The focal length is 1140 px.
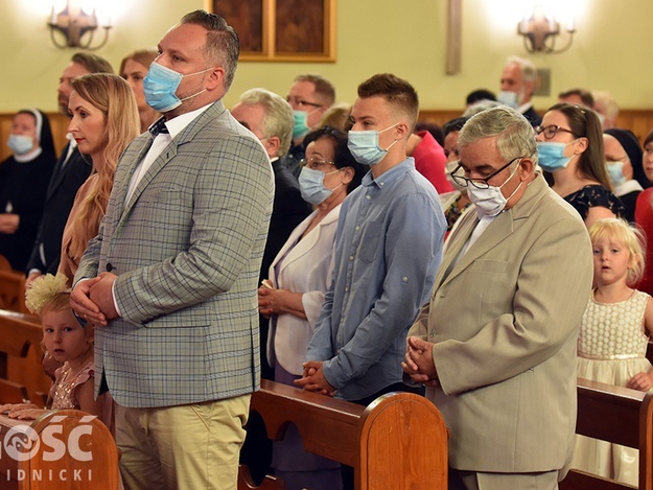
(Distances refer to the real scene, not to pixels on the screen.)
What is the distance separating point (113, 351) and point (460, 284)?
0.93 metres

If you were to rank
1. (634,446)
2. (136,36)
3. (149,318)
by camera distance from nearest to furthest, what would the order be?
1. (149,318)
2. (634,446)
3. (136,36)

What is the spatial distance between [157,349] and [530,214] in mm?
1034

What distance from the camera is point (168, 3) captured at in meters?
9.06

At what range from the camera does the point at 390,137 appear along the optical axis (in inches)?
151

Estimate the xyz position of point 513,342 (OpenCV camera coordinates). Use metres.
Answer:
(0.48, 0.25, 2.90)

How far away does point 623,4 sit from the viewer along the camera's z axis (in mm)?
10969

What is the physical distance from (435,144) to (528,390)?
252 centimetres

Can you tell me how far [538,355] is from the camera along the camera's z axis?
2940 mm

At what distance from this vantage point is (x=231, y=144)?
2.89 meters

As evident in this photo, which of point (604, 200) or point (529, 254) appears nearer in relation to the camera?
point (529, 254)

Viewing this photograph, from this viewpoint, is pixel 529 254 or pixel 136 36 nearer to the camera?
pixel 529 254

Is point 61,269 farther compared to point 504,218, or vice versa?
point 61,269

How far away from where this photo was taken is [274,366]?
433 centimetres

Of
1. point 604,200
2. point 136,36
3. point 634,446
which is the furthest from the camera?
point 136,36

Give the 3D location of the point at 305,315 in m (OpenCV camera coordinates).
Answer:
(-0.08, 0.25, 4.13)

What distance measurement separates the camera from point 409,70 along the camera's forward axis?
10216 millimetres

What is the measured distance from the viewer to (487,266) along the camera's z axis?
301cm

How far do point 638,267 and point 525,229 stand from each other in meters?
1.45

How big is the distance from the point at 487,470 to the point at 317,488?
1124mm

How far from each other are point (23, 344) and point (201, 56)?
2.20 meters

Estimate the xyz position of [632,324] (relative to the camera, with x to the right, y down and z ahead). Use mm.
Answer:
(1110, 288, 4135)

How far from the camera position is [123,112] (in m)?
3.75
